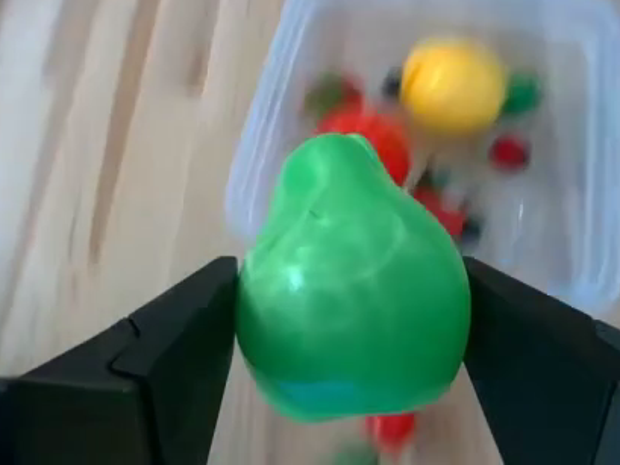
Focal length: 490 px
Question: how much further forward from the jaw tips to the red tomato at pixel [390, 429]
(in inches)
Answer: The approach depth from the fingertips to the red tomato at pixel [390, 429] is about 3.4 inches.

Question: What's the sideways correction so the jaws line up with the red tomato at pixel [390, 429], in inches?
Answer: The lateral move that lines the hand up with the red tomato at pixel [390, 429] is 1.1 inches to the right.

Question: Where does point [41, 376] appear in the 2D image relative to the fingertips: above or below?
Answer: Point [41, 376] appears below the fingertips in the 2D image.

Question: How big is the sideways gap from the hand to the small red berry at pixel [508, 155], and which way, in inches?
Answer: Compared with the fingertips, the small red berry at pixel [508, 155] sits off to the side by 4.2 inches to the right.

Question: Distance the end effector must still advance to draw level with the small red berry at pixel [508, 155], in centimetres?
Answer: The approach depth from the fingertips to the small red berry at pixel [508, 155] is about 18.2 centimetres.

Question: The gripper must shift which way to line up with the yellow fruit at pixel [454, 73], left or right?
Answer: Relative to the gripper, the yellow fruit at pixel [454, 73] is on the right.

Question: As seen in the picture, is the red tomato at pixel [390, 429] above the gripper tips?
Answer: No.

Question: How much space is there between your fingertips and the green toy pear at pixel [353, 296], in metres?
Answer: The distance separating the green toy pear at pixel [353, 296] from the fingertips is 0.026 metres.

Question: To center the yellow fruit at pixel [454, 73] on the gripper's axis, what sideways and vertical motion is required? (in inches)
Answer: The sideways and vertical offset from the gripper's axis to the yellow fruit at pixel [454, 73] is 2.6 inches to the right and 1.1 inches up.

